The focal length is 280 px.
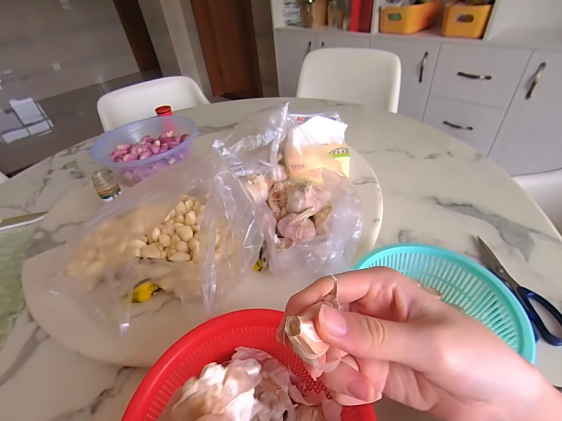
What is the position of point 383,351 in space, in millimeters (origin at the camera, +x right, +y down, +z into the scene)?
(44, 60, 121)

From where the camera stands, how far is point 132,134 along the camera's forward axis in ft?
2.163

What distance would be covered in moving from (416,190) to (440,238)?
0.427 feet

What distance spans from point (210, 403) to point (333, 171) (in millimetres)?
420

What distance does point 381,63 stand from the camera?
109.8 centimetres

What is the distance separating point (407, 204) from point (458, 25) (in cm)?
120.3

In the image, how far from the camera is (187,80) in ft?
4.570

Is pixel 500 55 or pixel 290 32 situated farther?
pixel 290 32

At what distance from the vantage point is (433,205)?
22.09 inches

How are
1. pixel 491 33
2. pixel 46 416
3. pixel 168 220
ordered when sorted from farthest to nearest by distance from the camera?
pixel 491 33 > pixel 168 220 > pixel 46 416

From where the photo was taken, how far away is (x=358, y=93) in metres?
1.170

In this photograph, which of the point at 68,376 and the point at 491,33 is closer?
the point at 68,376

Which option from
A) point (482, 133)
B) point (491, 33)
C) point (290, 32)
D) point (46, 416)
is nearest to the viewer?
point (46, 416)

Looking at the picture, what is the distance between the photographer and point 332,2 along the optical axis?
1.720 meters

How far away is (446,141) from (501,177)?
0.159m

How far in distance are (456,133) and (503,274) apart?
51.22 inches

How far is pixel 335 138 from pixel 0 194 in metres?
0.860

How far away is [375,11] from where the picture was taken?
147.1cm

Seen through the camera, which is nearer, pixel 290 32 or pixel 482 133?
pixel 482 133

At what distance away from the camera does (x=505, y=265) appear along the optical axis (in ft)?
1.430

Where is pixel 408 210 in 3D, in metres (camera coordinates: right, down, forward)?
(0.253, 0.000, 0.560)

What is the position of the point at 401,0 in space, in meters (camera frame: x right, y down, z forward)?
(0.583, -1.021, 1.370)

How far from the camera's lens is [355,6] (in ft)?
5.004
